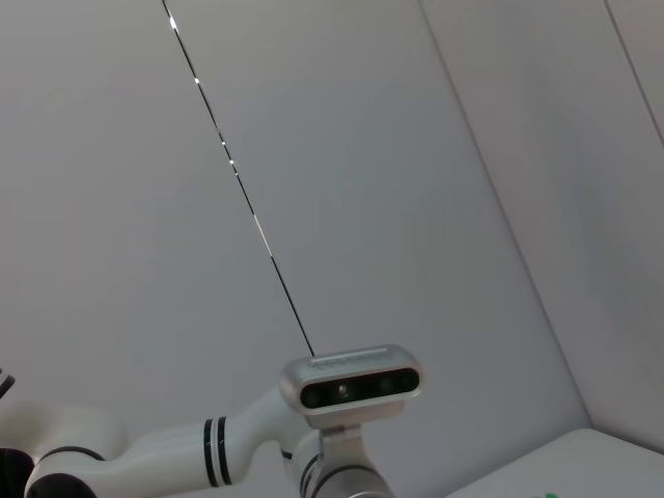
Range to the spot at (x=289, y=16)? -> Estimated at 37.6 in.
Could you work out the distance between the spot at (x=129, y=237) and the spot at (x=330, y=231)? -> Roughly 11.3 in in a straight line.
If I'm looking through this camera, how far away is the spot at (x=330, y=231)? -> Depth: 37.3 in.
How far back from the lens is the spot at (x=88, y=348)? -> I'd say 34.2 in.
